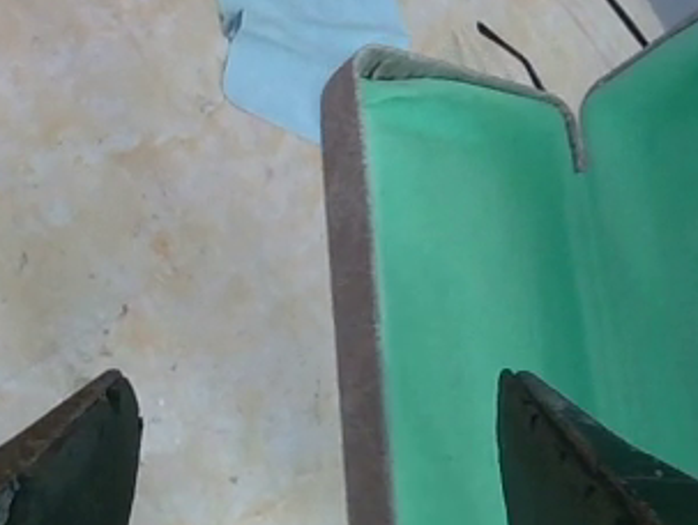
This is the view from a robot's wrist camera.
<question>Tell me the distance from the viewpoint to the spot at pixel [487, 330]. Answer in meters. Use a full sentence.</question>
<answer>The spot at pixel [487, 330] has a depth from the camera of 0.191 meters.</answer>
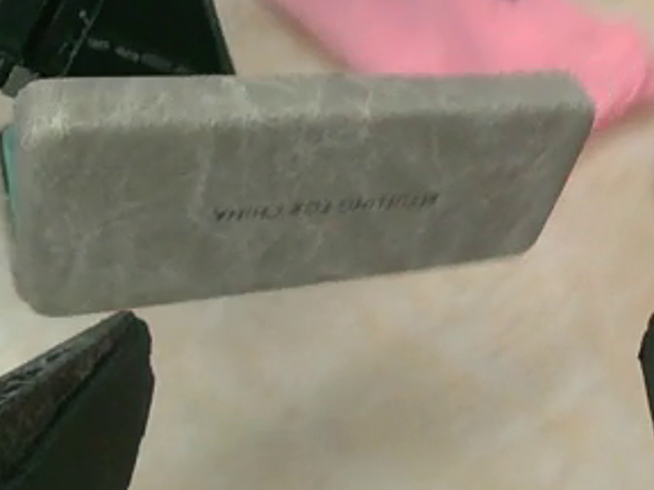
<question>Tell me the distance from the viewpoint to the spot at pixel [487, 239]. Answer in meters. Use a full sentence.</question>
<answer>The spot at pixel [487, 239] has a depth from the camera of 0.281 meters.</answer>
